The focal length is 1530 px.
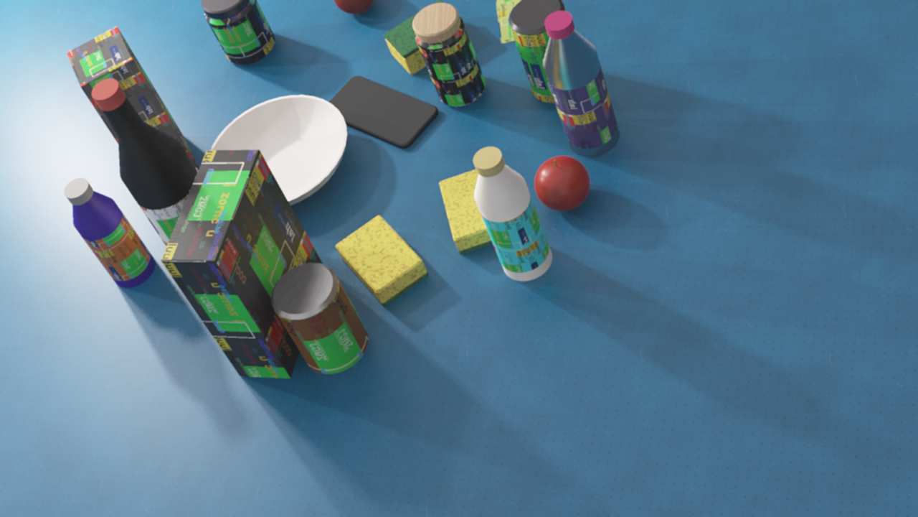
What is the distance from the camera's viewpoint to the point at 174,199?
65.43 inches

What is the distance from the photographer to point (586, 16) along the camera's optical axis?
6.213 feet

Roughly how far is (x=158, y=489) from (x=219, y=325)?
0.188m

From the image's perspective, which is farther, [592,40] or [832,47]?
[592,40]

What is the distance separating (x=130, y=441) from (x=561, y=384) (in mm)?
485

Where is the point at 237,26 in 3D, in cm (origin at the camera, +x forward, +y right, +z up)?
(195.9, -28.5, 29.8)

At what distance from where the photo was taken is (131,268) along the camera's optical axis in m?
1.797

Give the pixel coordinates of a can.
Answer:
(320, 318)

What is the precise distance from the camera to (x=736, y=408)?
4.888ft

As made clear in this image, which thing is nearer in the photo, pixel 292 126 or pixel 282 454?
pixel 282 454

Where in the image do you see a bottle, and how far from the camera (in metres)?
(109,235), 1.751 metres

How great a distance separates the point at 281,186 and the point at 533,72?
336 mm

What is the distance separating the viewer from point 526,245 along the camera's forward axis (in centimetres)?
161.8

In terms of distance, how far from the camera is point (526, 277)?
1.656 metres

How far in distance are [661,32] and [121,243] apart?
689mm

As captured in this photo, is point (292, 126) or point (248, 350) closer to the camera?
point (248, 350)

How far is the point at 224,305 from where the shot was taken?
1.573 metres

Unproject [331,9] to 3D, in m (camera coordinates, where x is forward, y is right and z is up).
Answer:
(2.039, -0.170, 0.332)

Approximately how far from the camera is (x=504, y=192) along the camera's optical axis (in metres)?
1.562
